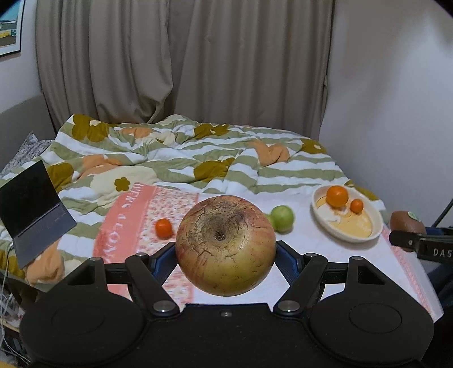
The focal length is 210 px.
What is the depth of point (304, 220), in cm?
45.4
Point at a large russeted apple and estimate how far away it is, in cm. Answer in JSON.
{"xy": [225, 246], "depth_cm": 12.1}
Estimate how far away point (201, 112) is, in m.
1.49
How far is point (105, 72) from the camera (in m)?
1.05
